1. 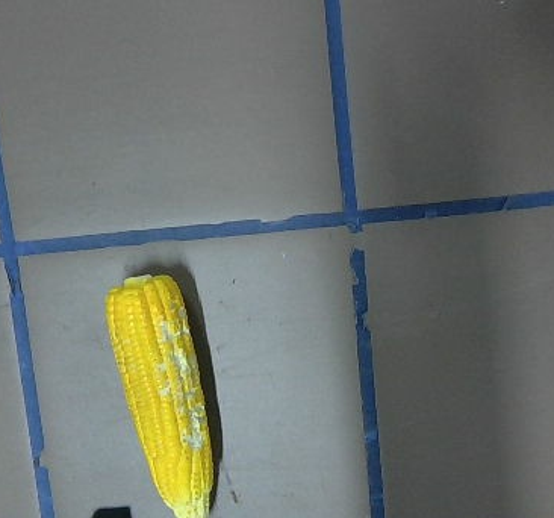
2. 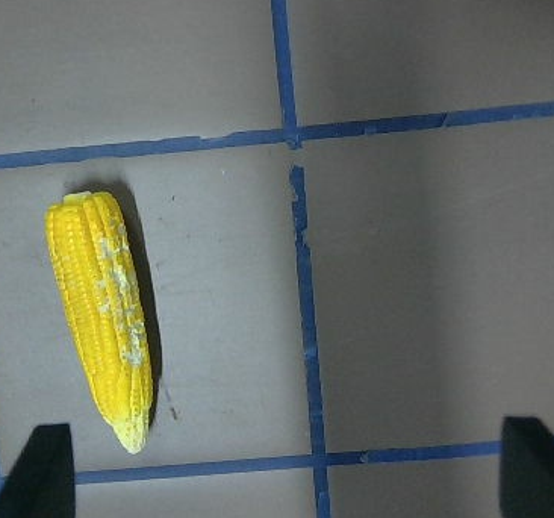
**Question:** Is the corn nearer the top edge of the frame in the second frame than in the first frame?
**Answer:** yes

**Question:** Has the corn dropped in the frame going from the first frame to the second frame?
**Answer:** no

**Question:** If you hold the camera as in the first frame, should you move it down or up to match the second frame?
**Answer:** down

